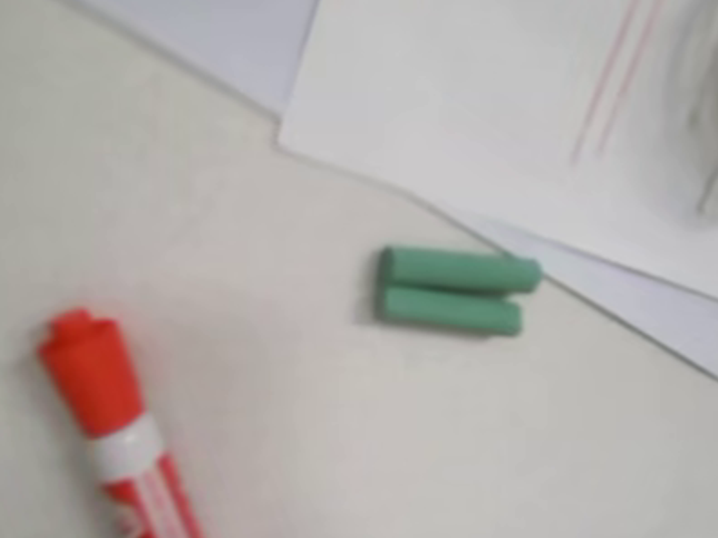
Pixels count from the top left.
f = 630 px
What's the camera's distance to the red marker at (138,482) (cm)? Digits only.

14.8

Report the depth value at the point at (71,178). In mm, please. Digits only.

150

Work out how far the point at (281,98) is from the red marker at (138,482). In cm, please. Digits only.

10.1

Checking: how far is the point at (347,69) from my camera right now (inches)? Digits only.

6.4

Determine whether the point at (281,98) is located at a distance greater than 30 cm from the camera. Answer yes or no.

No.

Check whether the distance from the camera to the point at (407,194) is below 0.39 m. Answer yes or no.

Yes.

